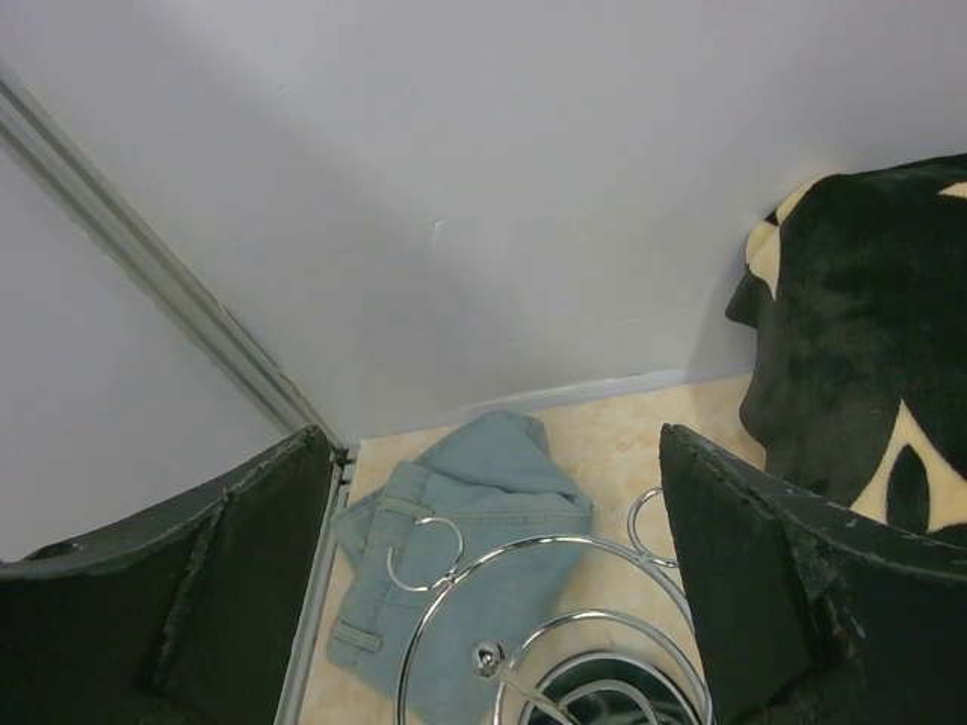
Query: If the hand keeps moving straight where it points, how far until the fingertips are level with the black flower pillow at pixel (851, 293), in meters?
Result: 0.219
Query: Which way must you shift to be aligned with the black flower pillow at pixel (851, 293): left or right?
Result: right
